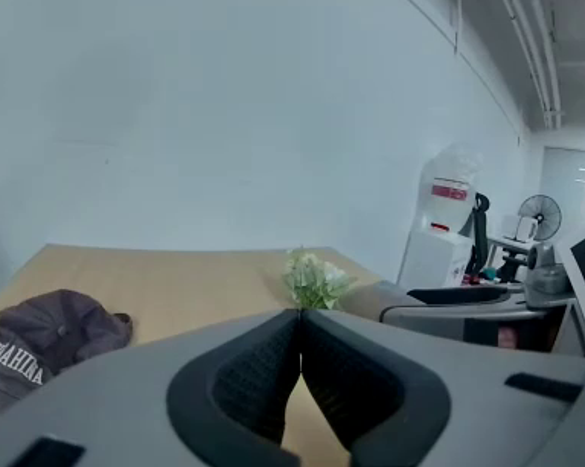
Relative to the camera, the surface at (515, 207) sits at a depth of 3.06 meters.
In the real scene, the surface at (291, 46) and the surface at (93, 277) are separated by 1.00 meters, point to point.
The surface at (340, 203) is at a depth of 1.04 meters.
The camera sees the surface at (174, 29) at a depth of 0.52 meters.
